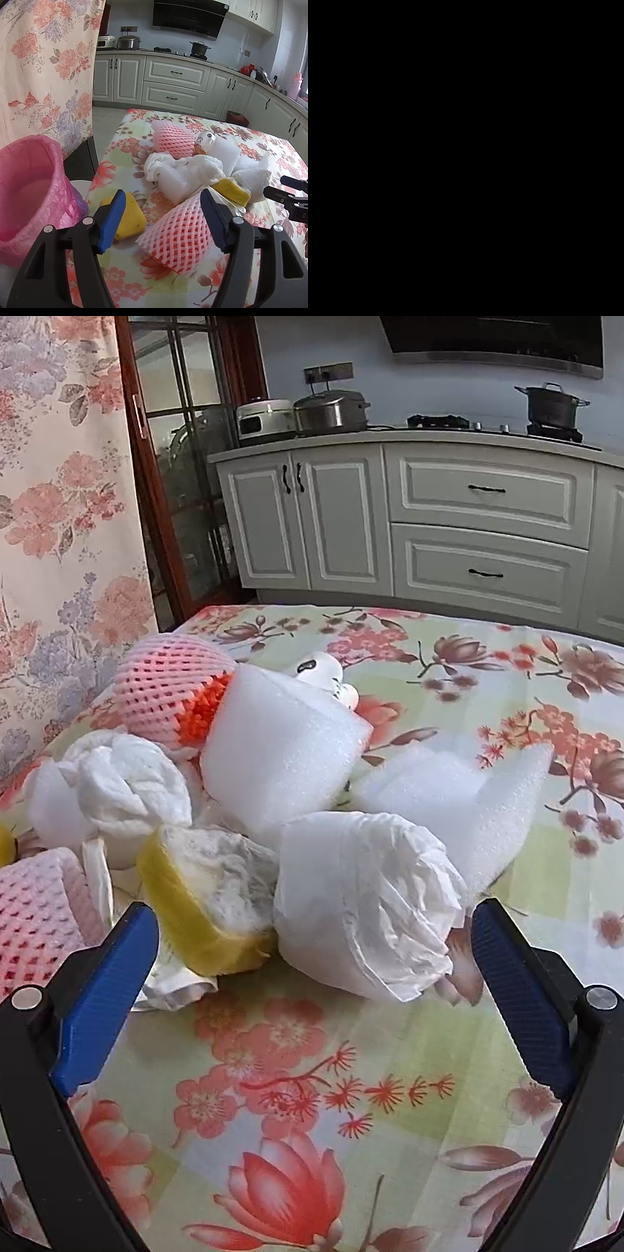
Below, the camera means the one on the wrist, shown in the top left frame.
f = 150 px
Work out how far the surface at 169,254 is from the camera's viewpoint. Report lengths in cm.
14.0 centimetres
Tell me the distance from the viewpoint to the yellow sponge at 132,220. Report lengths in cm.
18.7 centimetres
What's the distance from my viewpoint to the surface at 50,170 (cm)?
26.8 centimetres
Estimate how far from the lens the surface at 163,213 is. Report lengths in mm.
229 millimetres
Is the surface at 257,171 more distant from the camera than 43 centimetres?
No
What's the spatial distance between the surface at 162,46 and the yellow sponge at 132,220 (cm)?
215.9 centimetres
